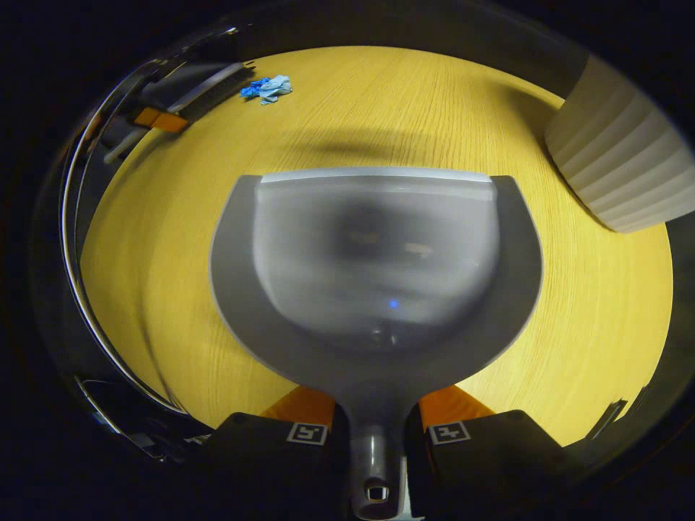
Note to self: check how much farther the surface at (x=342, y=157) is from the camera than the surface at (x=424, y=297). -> 31 millimetres.
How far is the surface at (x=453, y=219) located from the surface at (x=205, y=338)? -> 210 millimetres.
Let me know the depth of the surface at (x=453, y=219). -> 141 millimetres.
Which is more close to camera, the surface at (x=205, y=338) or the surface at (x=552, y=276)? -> The surface at (x=552, y=276).
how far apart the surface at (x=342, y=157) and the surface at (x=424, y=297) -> 133 millimetres.
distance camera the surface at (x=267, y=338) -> 122 millimetres.
